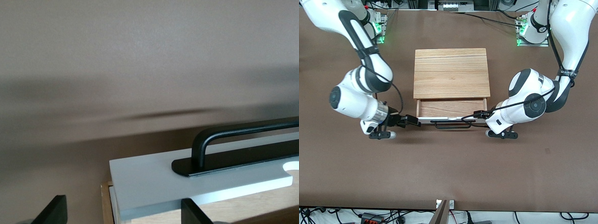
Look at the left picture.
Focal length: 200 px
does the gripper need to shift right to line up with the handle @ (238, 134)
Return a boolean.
True
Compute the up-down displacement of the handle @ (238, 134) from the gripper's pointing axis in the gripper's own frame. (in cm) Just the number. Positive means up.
5.0
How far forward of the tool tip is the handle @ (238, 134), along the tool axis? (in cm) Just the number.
2.7
